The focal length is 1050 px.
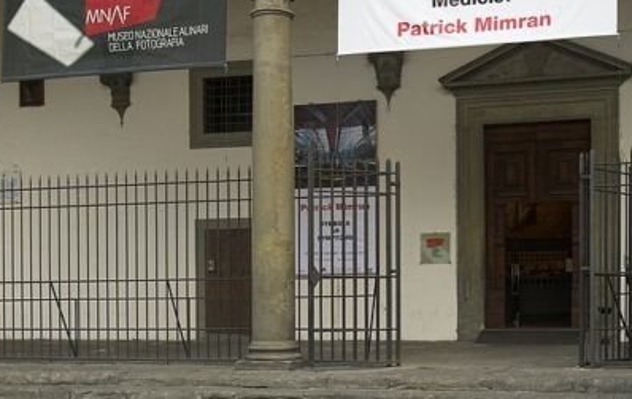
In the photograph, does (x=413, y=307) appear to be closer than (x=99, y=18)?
No

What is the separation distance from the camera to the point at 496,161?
50.7 ft

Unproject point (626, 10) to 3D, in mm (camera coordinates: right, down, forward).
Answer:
(4380, -2667, 14655)

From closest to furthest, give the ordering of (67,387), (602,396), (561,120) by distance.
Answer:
(602,396)
(67,387)
(561,120)

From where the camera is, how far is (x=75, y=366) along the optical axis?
41.5 ft

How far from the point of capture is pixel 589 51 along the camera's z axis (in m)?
14.6

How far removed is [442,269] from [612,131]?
125 inches

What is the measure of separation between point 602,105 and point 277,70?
540 cm

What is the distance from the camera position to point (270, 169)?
38.1ft

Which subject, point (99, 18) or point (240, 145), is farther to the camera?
point (240, 145)

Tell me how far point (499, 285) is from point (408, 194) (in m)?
1.92

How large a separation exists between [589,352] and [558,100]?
15.7ft

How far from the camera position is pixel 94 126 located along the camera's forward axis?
17597 mm

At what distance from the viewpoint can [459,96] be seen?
1550 centimetres

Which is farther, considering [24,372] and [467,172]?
[467,172]

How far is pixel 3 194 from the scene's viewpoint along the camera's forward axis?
54.7ft

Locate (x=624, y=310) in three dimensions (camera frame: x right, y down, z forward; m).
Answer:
(4.21, 1.51, 13.97)

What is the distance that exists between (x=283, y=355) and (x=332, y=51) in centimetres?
621

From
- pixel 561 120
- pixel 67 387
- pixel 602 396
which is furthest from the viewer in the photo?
pixel 561 120

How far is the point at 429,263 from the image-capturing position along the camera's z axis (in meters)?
15.5

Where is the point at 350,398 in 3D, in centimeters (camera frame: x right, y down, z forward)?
(35, 201, 1053)

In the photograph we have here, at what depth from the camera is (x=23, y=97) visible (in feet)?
59.6

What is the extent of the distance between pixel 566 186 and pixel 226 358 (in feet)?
18.5
